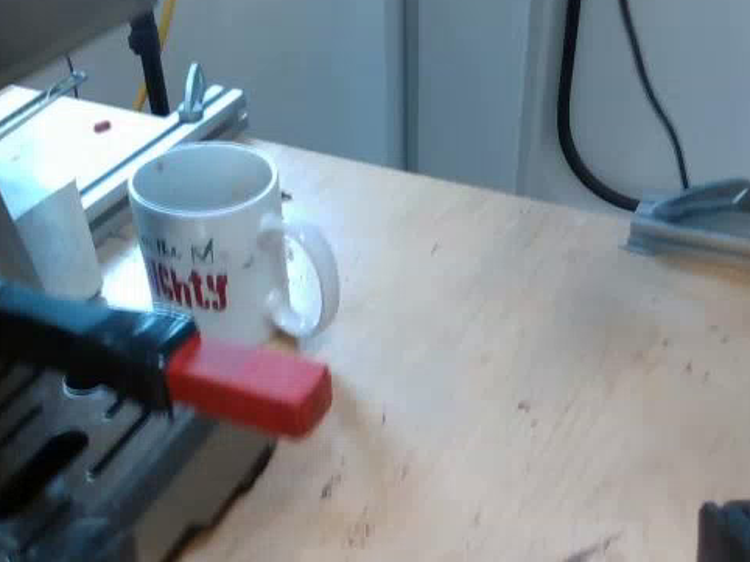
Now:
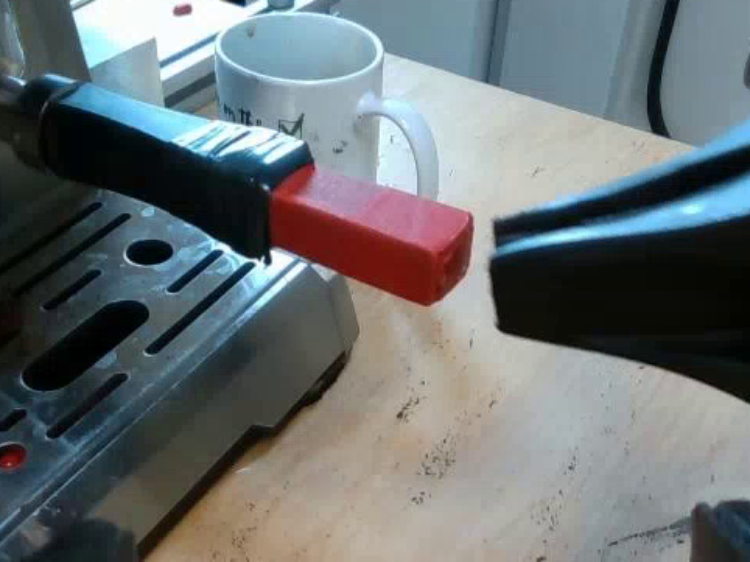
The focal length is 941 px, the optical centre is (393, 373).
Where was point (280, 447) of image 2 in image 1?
[219, 536]
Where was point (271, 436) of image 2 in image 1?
[209, 528]
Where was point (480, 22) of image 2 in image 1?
[390, 84]
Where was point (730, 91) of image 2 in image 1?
[635, 114]
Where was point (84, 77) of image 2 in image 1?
[13, 233]
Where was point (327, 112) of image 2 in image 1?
[233, 234]
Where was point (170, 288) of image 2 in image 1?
[106, 415]
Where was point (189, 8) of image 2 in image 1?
[108, 124]
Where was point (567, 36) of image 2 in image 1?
[473, 88]
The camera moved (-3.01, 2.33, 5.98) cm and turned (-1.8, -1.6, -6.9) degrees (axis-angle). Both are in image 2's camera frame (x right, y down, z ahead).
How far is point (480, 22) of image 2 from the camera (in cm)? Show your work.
In image 1: (390, 84)
Lens distortion: small
With the camera's turn undone = (390, 84) rotated by (1.8, 1.6, 6.9) degrees = (453, 54)
Shift in y = 54 - 22 = 32 px
Pixels from centre = 54 - 373 = -319 px
Depth = (focal length * move down - pixels from centre * move ahead) / shift = (941 * 2.33 - (-319) * 5.98) / 32 = (2192.53 - (-1907.62)) / 32 = 4100.15 / 32 = 128.1 cm
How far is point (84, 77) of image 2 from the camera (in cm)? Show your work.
In image 1: (13, 233)
Lens distortion: small
With the camera's turn undone = (13, 233) rotated by (1.8, 1.6, 6.9) degrees = (62, 161)
Shift in y = 161 - 77 = 84 px
Pixels from centre = 161 - 373 = -212 px
Depth = (focal length * move down - pixels from centre * move ahead) / shift = (941 * 2.33 - (-212) * 5.98) / 84 = (2192.53 - (-1267.76)) / 84 = 3460.29 / 84 = 41.2 cm
